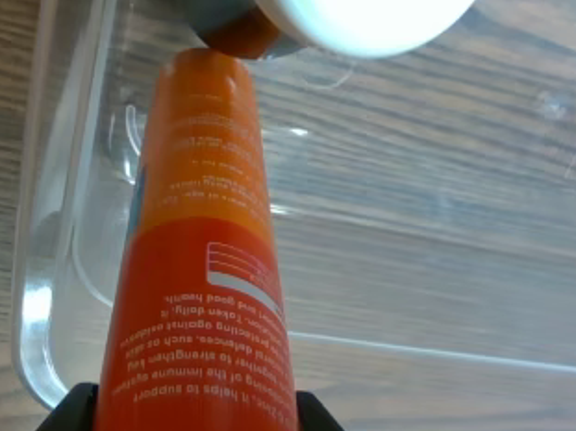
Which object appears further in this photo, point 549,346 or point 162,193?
point 549,346

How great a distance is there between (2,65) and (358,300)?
0.155 meters

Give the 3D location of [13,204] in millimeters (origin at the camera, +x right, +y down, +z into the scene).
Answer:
(-92, -4, 191)

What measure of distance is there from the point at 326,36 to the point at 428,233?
171mm

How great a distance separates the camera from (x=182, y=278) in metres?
0.087

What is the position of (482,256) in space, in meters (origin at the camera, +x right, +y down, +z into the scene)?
(0.073, 0.015, 0.245)

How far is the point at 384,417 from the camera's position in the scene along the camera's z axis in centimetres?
27.5

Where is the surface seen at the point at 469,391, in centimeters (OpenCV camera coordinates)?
(7.7, 7.7, 27.9)

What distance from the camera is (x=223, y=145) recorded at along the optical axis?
0.117m

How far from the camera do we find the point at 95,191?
195 mm

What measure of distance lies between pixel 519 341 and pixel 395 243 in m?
0.080

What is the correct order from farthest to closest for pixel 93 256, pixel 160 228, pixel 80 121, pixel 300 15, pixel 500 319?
pixel 500 319
pixel 93 256
pixel 80 121
pixel 160 228
pixel 300 15

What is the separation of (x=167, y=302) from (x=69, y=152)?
0.122 meters

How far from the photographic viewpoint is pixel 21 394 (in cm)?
22.6

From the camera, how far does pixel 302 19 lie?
7.2 cm

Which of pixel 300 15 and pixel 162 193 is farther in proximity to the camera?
pixel 162 193

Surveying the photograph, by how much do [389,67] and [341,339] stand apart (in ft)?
0.358

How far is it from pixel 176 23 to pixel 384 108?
2.94 inches

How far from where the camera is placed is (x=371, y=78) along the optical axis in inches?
7.94

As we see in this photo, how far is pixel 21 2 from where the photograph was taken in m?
0.165

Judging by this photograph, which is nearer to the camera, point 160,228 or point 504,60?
point 160,228

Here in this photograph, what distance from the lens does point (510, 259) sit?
249 mm

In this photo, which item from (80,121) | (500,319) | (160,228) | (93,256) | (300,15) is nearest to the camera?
(300,15)
